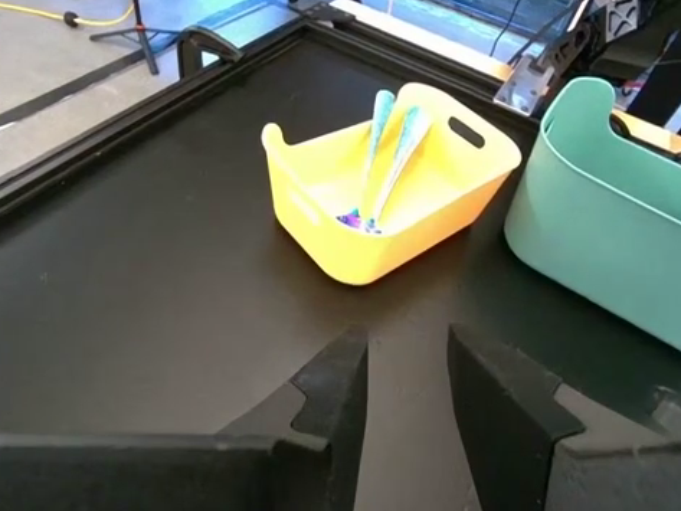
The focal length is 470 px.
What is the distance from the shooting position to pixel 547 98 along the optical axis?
1.887 feet

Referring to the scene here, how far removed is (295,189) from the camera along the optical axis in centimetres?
32.7

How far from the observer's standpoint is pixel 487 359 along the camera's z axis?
8.2 cm

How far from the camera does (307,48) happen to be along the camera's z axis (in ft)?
2.021

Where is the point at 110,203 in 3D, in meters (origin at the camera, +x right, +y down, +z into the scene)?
(-0.187, -0.042, 0.387)

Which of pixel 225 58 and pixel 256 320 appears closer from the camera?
pixel 256 320

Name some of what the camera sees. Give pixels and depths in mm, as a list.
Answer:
- yellow tray (380, 190): 433 mm

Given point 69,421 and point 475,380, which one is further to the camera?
point 69,421

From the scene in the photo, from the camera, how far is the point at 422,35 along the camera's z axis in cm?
68.7

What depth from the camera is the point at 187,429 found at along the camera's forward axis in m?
0.276

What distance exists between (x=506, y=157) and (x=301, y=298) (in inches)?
8.43

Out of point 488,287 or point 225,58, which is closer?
point 488,287

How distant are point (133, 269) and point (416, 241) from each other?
21.0 centimetres

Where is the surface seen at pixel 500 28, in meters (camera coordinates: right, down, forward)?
(0.996, -1.417, 2.850)

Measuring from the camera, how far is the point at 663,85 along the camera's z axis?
0.792 meters

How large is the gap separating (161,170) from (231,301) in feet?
0.521

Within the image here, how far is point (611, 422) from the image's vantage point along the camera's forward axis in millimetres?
60

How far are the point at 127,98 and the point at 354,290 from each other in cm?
183.2
